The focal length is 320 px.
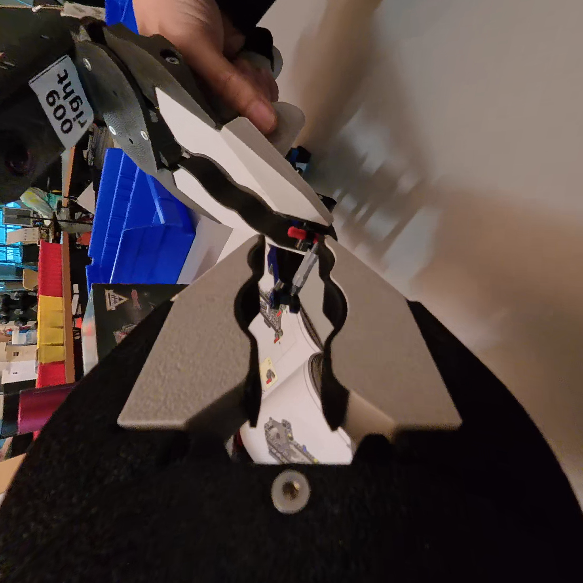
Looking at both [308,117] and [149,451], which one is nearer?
[149,451]

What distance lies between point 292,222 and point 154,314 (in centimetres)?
8.9

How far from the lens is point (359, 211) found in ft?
0.789

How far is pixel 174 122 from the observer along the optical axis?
0.503 ft

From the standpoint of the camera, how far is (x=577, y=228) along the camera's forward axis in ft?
0.472

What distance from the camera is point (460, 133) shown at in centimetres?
18.2

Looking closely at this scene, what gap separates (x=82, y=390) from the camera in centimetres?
7.1

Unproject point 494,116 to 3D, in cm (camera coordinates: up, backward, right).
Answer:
(9.7, -16.8, 11.1)

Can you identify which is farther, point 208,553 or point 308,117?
point 308,117

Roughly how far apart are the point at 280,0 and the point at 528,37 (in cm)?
27.4

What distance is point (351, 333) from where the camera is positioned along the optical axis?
0.280 feet

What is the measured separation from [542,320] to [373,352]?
12.6 cm

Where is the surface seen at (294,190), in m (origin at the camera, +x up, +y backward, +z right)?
(0.048, -0.144, 0.001)

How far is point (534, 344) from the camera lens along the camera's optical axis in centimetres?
15.8

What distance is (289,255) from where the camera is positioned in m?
0.197

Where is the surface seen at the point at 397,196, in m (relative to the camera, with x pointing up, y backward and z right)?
(0.067, -0.215, 0.072)

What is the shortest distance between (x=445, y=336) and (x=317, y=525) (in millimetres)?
56

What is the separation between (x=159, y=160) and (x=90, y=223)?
5.126 metres

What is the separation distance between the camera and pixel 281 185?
0.473 feet

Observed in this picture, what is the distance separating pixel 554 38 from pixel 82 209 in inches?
209.06
